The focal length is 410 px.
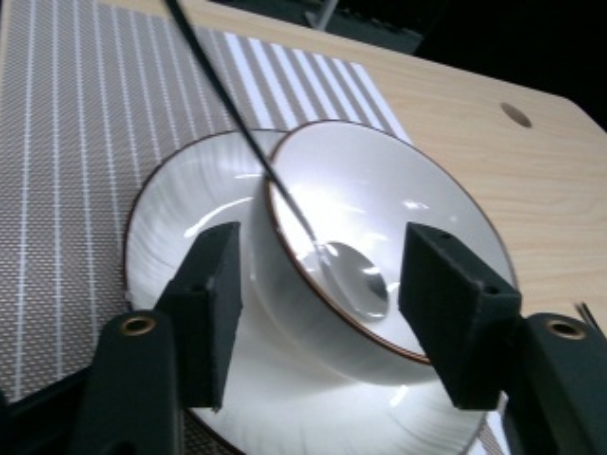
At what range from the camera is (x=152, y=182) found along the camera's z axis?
0.177 meters

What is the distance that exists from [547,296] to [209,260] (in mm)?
311

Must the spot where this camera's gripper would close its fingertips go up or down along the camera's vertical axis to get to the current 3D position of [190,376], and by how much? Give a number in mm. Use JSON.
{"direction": "down", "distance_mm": 19}

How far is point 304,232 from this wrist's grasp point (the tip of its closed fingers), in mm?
59

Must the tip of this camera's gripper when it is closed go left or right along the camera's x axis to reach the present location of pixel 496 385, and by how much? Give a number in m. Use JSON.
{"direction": "right", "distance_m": 0.031}

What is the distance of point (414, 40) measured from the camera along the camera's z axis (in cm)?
261.5

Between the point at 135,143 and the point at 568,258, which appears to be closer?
the point at 135,143

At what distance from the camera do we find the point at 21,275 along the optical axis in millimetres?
162

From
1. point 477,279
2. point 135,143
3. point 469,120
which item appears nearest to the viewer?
point 477,279

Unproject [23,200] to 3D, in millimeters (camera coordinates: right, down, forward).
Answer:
(-127, -12, 181)

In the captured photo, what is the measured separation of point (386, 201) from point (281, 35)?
0.870 ft

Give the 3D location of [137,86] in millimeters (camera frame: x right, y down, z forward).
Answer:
(-108, -91, 262)

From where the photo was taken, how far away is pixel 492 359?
76 mm

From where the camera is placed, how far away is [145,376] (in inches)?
2.11

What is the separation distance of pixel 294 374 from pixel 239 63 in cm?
25.3

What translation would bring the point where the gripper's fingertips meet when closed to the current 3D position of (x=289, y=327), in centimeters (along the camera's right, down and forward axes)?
(-1.0, 2.6, 2.6)

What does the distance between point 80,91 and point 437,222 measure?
215 millimetres

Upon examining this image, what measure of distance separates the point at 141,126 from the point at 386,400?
200mm

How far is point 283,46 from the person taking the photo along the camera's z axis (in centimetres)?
38.2

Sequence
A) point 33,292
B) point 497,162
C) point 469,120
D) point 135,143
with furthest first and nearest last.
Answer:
point 469,120
point 497,162
point 135,143
point 33,292

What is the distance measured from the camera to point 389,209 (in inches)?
8.07

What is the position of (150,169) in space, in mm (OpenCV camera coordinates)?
(-84, -32, 224)

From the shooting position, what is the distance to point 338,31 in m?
2.207

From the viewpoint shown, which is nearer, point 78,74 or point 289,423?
point 289,423

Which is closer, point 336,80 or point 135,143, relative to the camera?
point 135,143

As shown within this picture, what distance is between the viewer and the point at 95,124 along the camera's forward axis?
0.746 ft

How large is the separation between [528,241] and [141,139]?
0.314 m
